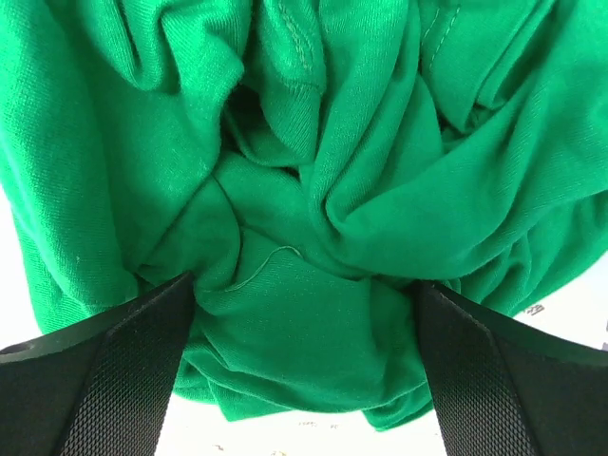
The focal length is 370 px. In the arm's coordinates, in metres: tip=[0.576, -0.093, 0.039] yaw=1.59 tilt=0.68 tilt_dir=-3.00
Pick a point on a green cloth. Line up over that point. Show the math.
Green cloth: at (315, 156)
Where the gripper would land: (300, 280)
Gap right in the picture ≈ 0.009 m
Gap up in the picture ≈ 0.048 m
Picture right, in the arm's axes = (cos(yaw), sin(yaw)) = (cos(1.59), sin(1.59)) = (-0.019, 1.000)
Picture up, in the arm's axes = (-sin(yaw), cos(yaw)) = (-1.000, -0.019)
Move = gap right × picture right + gap up × picture up = 0.009 × (-0.019, 1.000) + 0.048 × (-1.000, -0.019) = (-0.048, 0.008) m
Goal = tip + move = (0.576, -0.093) + (-0.048, 0.008) = (0.528, -0.085) m
Distance to move = √((-0.048)² + 0.008²) = 0.049 m
Lined up to begin with (within 0.02 m)? 0.049 ≥ 0.02, so no
